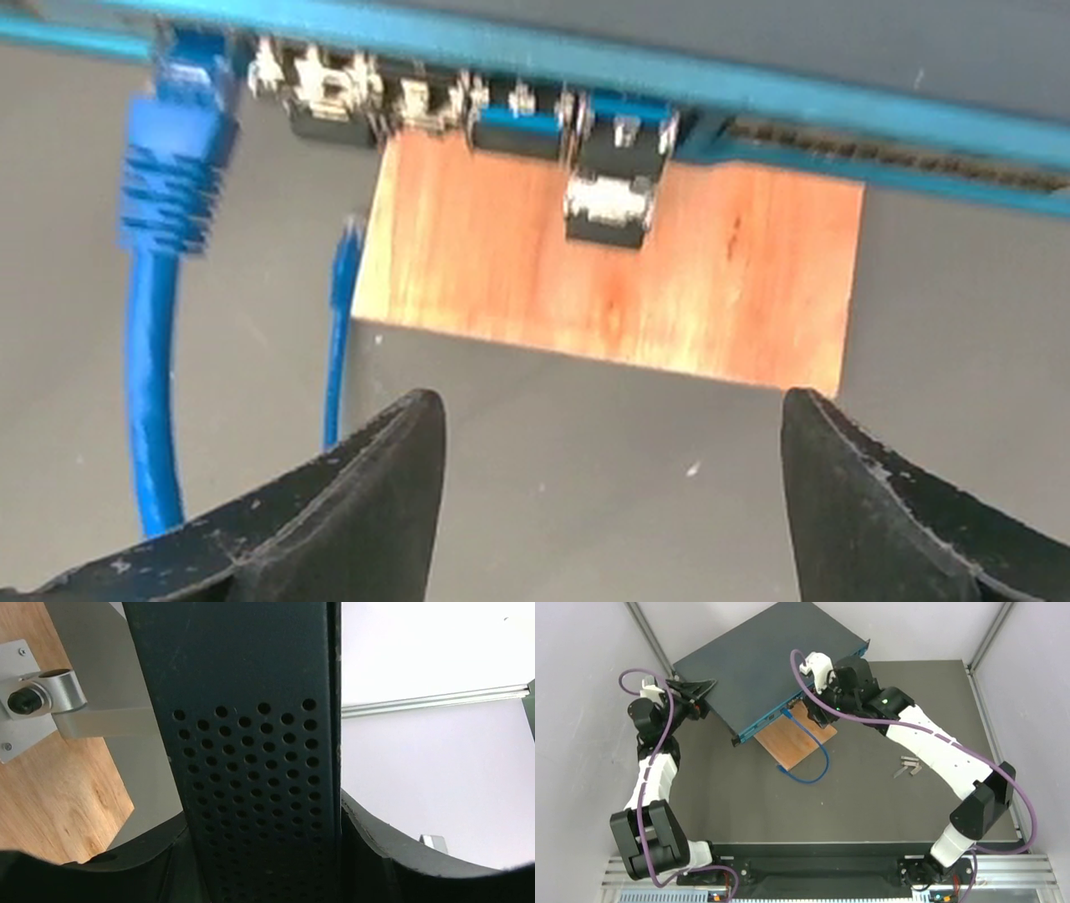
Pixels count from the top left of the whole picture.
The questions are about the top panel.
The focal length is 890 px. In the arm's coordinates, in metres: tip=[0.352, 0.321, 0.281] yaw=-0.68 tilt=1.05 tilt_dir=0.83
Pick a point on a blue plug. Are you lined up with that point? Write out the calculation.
Blue plug: pixel (183, 112)
Going straight down, the gripper lands at: (558, 432)
Error right in the image: about -0.065 m
Error up in the image: about 0.040 m
Image right, in the arm's axes = (cos(yaw), sin(yaw)) = (cos(-0.68), sin(-0.68)) = (0.778, -0.629)
Image up, in the arm's axes = (-sin(yaw), cos(yaw)) = (0.629, 0.778)
Move = error right * image right + error up * image up = -0.065 * (0.778, -0.629) + 0.040 * (0.629, 0.778) = (-0.025, 0.072) m
New position = tip + move = (0.352, 0.321) + (-0.025, 0.072) = (0.327, 0.393) m
Length of the move = sqrt((-0.025)^2 + 0.072^2) = 0.076 m
Lined up (within 0.02 m)? 0.076 >= 0.02, so no
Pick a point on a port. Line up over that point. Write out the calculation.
Port: pixel (194, 55)
Going straight down, the gripper lands at: (558, 432)
Error right in the image: about -0.061 m
Error up in the image: about 0.045 m
Image right, in the arm's axes = (cos(yaw), sin(yaw)) = (cos(-0.68), sin(-0.68)) = (0.778, -0.629)
Image up, in the arm's axes = (-sin(yaw), cos(yaw)) = (0.629, 0.778)
Move = error right * image right + error up * image up = -0.061 * (0.778, -0.629) + 0.045 * (0.629, 0.778) = (-0.019, 0.073) m
New position = tip + move = (0.352, 0.321) + (-0.019, 0.073) = (0.333, 0.394) m
Length of the move = sqrt((-0.019)^2 + 0.073^2) = 0.075 m
Lined up already (within 0.02 m)? 0.075 >= 0.02, so no
